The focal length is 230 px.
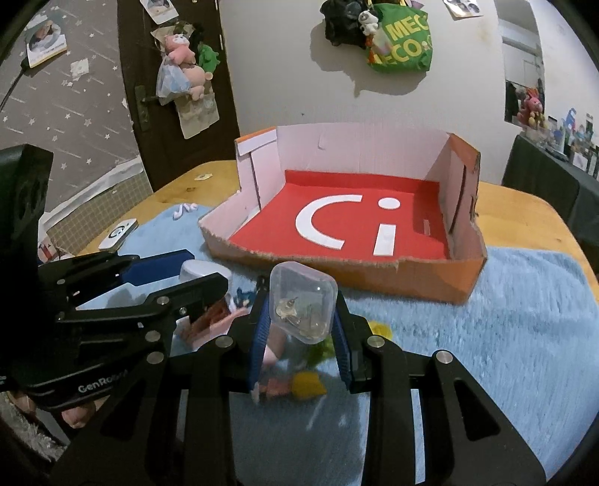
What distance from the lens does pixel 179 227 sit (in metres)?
0.345

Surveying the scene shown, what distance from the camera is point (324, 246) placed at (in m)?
0.251

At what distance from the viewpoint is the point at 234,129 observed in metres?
1.536

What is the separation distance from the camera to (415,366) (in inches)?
2.61

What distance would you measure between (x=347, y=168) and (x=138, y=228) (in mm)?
379

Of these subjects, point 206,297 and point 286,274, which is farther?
point 206,297

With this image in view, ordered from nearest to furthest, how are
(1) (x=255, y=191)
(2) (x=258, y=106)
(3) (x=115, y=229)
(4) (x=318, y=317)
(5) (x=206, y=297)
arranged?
(4) (x=318, y=317)
(5) (x=206, y=297)
(1) (x=255, y=191)
(3) (x=115, y=229)
(2) (x=258, y=106)

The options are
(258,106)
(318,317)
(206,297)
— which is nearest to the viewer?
(318,317)

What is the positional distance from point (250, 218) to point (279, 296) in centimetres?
23.5

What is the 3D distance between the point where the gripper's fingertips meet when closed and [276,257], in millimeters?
63

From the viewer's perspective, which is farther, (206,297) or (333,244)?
(333,244)

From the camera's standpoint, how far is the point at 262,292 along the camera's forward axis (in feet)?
0.371

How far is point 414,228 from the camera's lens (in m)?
0.256

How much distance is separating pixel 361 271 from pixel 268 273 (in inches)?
4.07

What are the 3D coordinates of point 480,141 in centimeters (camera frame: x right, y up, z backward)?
(101.8, 53.9, -89.4)

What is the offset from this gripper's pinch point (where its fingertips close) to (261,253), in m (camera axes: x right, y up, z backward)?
(-0.031, 0.024, -0.065)

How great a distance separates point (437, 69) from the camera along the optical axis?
0.789 m

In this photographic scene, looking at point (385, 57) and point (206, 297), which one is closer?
point (206, 297)

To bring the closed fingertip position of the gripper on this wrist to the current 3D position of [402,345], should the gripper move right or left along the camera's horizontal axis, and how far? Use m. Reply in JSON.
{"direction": "right", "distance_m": 0.079}

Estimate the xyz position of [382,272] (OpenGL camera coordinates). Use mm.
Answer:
(63, -25, -163)

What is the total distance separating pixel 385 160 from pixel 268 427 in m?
0.351

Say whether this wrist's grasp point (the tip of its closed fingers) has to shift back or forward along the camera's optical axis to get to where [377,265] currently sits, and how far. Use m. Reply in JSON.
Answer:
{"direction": "forward", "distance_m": 0.022}

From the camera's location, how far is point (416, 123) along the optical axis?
1041 millimetres

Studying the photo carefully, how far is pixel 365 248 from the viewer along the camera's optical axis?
0.788ft

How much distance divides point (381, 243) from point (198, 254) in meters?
0.222

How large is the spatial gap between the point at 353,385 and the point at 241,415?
0.112 meters

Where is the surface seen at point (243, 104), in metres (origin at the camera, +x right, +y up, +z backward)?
(-0.388, 0.971, -1.435)
